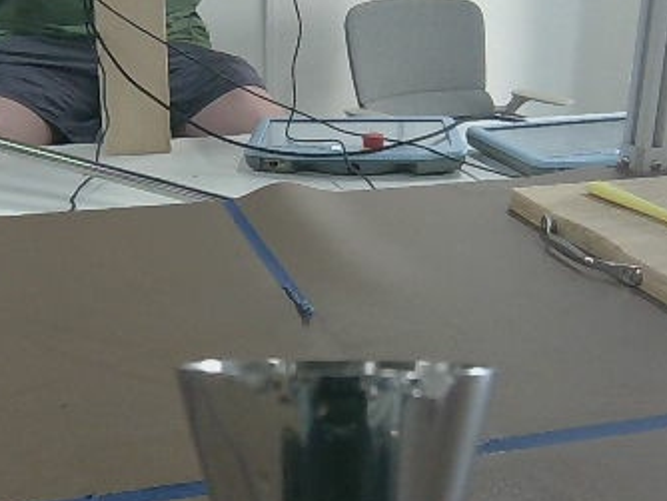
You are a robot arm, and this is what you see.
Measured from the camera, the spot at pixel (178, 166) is 127.5 cm away.
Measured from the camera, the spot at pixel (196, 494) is 37.6 cm away.
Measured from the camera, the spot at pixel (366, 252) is 65.0 cm away.
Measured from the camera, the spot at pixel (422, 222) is 71.4 cm away.
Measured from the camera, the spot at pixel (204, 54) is 170.0 cm away.
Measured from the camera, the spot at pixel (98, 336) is 51.2 cm away.
